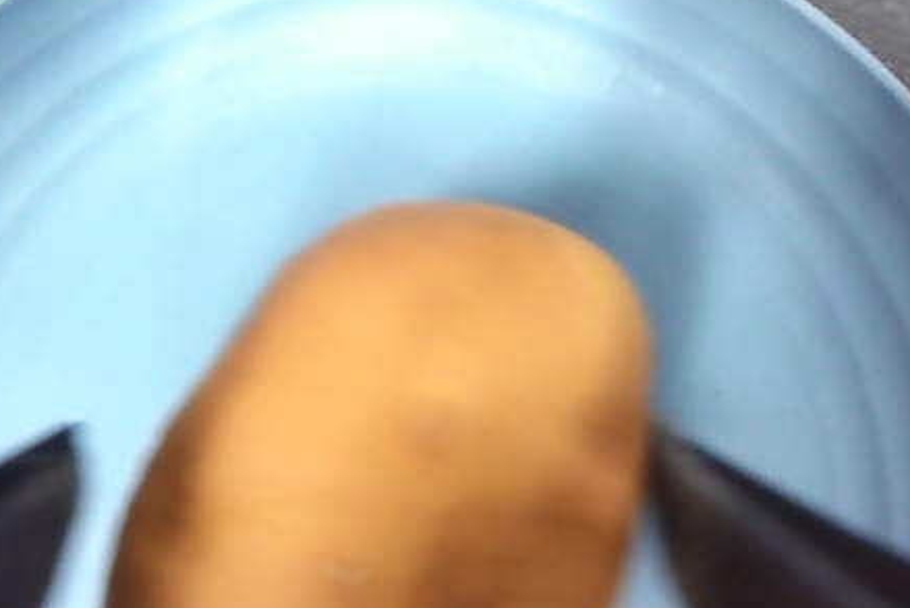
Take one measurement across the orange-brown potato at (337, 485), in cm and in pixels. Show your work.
Actual span ≈ 6.1 cm
Endpoints: (139, 485), (645, 485)
Span in pixels = 645 - 139 = 506 px
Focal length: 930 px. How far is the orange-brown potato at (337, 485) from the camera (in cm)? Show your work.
Distance from the camera = focal length · actual span / span in pixels = 930 · 6.1 / 506 = 11.2 cm
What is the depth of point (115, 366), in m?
0.163
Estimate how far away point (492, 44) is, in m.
0.165
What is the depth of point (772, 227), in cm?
15.7
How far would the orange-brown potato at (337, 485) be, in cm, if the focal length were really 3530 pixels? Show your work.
Distance from the camera = focal length · actual span / span in pixels = 3530 · 6.1 / 506 = 42.6 cm
